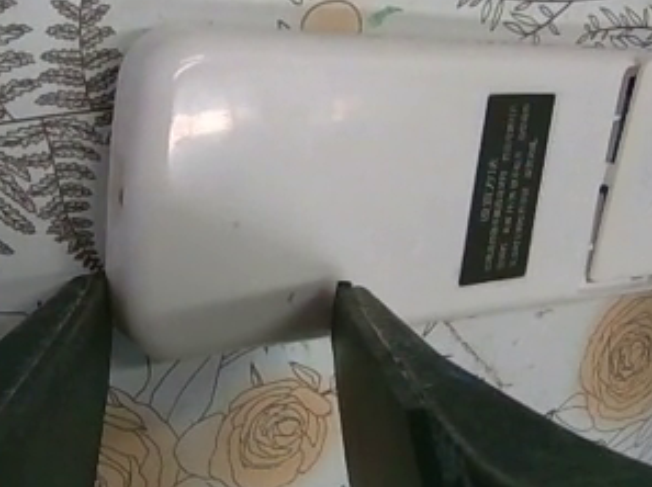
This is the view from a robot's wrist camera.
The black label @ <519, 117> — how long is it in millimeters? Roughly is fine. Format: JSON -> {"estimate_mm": 36}
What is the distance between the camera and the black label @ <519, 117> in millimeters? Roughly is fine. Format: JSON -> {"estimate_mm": 158}
